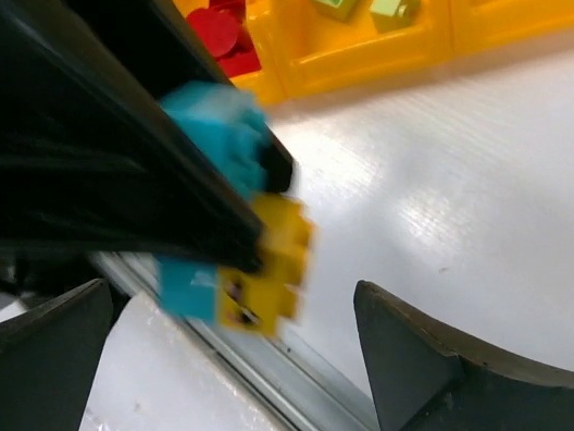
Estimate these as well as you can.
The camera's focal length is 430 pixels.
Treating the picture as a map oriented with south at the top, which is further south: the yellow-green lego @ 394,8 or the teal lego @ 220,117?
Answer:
The yellow-green lego.
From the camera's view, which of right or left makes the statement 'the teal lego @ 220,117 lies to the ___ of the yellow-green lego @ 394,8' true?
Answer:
Left.
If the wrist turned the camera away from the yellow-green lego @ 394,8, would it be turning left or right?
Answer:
Left.
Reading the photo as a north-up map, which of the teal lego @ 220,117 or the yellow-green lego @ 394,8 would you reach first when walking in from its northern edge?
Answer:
The yellow-green lego.
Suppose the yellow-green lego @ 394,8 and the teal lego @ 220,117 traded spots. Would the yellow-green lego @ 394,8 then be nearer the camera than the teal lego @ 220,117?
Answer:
Yes.
